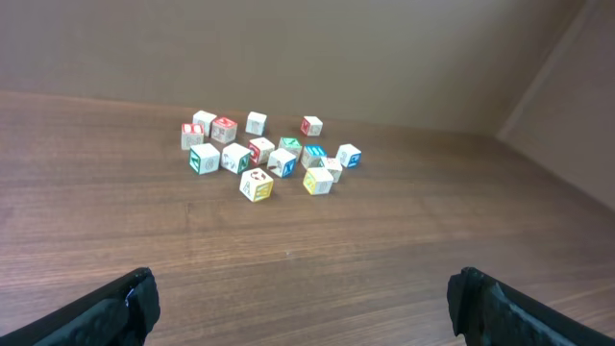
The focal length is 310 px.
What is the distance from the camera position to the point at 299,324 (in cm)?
28.5

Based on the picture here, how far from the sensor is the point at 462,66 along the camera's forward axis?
2.568ft

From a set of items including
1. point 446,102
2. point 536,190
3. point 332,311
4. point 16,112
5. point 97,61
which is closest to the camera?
point 332,311

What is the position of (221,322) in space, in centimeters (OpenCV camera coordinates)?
(-7.5, 12.8, 26.7)

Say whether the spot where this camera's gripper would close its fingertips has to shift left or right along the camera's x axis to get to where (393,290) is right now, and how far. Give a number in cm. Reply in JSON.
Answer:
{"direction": "right", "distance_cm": 9.7}

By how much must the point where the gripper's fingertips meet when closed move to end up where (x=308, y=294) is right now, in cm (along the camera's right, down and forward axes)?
(0.2, 8.8, 21.9)

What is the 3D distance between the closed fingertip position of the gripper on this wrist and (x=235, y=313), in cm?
21.2

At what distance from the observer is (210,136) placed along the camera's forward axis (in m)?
0.515

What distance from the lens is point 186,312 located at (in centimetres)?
26.5

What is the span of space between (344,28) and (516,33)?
49.0 centimetres

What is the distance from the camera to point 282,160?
46.2cm

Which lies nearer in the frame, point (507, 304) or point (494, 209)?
point (507, 304)

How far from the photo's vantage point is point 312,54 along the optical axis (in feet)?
2.050

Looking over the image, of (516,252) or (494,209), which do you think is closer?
(516,252)

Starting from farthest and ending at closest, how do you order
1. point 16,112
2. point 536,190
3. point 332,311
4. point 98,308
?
1. point 536,190
2. point 16,112
3. point 332,311
4. point 98,308

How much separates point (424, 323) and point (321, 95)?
49.9cm

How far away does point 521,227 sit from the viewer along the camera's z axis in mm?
551

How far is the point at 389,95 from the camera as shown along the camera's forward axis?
2.476 ft

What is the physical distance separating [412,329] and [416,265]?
95 millimetres

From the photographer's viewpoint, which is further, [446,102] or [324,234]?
[446,102]

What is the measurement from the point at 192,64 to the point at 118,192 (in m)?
0.295

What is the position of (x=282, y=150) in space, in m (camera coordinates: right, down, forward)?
(-0.040, -0.036, 0.479)

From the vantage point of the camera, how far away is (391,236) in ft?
1.401

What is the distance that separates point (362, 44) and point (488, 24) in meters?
0.337

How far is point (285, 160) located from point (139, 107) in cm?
28.0

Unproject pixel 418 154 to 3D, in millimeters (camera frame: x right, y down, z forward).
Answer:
(245, -43, 693)

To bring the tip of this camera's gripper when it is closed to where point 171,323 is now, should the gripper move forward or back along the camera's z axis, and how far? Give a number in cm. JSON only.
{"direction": "forward", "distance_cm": 15.9}
